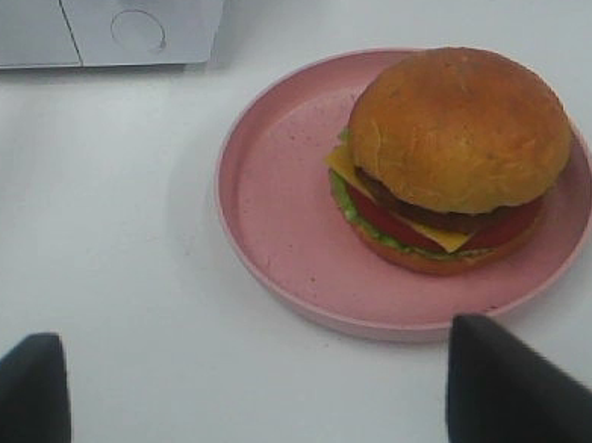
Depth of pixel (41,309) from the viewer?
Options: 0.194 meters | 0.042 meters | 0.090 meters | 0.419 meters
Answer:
0.419 meters
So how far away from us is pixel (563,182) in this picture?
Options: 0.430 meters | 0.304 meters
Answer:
0.430 meters
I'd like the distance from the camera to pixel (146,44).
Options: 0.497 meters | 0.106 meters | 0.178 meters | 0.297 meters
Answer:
0.497 meters
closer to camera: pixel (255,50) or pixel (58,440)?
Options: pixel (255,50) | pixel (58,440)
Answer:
pixel (58,440)
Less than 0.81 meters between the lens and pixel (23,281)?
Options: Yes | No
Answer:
Yes
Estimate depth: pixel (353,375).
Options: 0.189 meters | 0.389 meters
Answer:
0.389 meters
